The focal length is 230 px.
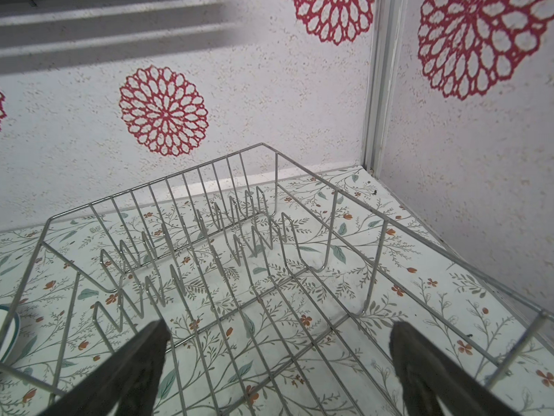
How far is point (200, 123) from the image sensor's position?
1.670ft

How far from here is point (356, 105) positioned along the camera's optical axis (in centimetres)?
53.9

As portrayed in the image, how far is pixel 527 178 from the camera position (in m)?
0.274

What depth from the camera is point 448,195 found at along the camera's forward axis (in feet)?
1.294

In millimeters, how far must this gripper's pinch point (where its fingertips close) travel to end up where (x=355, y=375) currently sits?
194

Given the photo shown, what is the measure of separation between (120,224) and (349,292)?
0.460m

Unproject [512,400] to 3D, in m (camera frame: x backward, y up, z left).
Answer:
(-0.206, -0.160, -0.210)

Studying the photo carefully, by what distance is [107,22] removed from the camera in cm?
39.7

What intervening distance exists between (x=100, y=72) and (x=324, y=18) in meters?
0.434

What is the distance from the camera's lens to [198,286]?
344mm

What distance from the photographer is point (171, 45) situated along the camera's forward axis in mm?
427

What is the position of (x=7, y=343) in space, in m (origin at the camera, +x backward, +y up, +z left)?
(-0.308, -0.163, 0.346)

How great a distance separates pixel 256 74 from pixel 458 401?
52.2 centimetres

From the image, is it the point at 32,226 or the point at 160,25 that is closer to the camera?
the point at 160,25

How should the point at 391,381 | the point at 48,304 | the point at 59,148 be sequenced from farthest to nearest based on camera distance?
the point at 59,148 → the point at 48,304 → the point at 391,381

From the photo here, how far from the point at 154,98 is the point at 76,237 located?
0.990 ft

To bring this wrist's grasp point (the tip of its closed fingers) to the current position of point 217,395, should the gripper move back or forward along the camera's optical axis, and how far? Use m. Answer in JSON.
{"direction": "forward", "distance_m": 0.140}

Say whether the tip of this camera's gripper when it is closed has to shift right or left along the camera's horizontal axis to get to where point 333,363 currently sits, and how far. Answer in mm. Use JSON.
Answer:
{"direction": "right", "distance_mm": 59}

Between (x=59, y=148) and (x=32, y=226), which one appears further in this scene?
(x=32, y=226)

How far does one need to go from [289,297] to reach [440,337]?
17.3cm

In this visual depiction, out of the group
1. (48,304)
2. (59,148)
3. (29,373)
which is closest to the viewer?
(29,373)

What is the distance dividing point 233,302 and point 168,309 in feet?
0.294

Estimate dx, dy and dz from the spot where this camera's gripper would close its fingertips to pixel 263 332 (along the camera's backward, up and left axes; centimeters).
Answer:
(-18.3, -9.0, 1.6)

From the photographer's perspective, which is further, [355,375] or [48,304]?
[48,304]

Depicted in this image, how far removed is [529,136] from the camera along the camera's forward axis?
0.867 feet

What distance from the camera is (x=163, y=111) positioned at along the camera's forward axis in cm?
48.5

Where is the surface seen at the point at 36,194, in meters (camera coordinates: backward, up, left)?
(-0.528, 0.029, 0.538)
